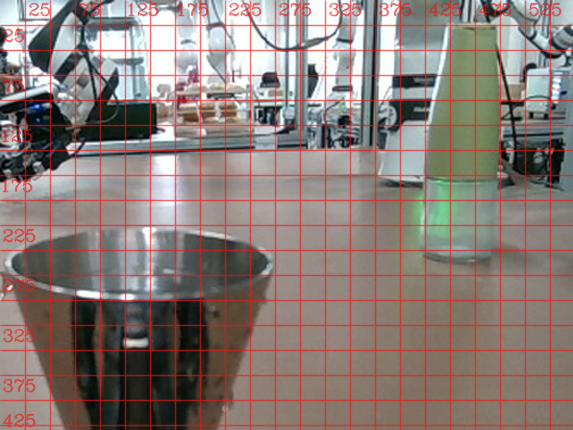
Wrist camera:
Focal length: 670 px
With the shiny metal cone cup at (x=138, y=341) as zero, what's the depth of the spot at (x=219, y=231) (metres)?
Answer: 0.763 m
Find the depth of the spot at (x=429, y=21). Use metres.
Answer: 1.168 m
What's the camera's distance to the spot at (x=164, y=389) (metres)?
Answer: 0.101 m
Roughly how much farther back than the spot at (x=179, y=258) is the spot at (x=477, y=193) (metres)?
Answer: 0.567 m
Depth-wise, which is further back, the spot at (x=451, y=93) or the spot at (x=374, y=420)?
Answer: The spot at (x=451, y=93)
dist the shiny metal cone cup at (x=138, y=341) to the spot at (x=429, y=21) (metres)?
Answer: 1.150 m
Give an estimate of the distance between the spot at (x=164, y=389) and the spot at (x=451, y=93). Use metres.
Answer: 0.636 m
